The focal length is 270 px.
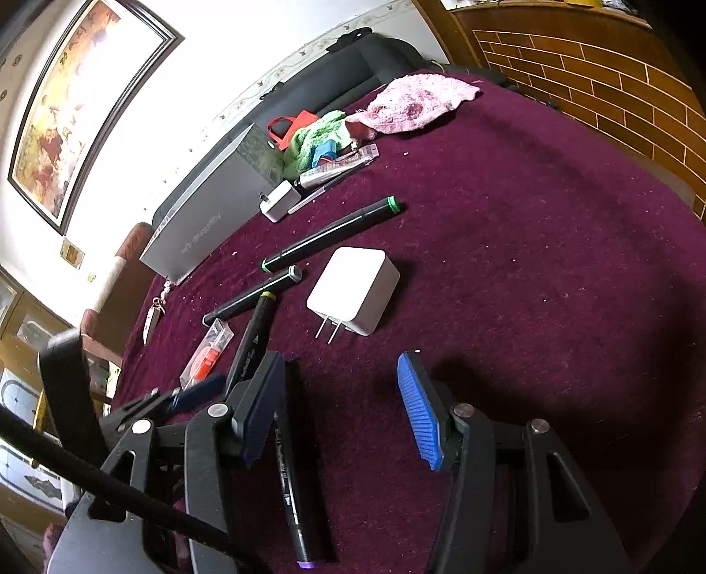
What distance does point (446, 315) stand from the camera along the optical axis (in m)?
0.143

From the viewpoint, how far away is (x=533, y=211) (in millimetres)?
137

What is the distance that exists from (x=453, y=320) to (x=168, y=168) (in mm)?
1864

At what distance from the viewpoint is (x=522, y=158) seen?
0.158m

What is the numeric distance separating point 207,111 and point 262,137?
4.101 ft

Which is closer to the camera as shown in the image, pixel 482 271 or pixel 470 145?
pixel 482 271

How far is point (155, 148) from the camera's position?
124.7cm

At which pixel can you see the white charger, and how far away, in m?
[353,289], 0.164 m

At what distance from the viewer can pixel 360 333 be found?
6.58 inches

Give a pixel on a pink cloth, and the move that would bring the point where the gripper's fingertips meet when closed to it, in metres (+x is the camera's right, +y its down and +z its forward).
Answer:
(419, 103), offset (0.089, -0.246, 0.114)

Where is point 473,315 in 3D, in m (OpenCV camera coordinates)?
(0.072, 0.014, 0.133)

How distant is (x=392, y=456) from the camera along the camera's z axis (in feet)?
0.386

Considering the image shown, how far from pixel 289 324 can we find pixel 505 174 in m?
0.208

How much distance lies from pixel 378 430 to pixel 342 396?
1.30 inches

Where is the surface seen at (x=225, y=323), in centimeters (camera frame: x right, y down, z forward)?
(-11.9, 3.5, 26.5)

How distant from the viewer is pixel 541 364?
0.322 feet

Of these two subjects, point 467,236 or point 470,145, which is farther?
point 470,145

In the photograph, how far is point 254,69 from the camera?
107.0 cm

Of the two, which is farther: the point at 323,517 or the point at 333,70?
the point at 333,70
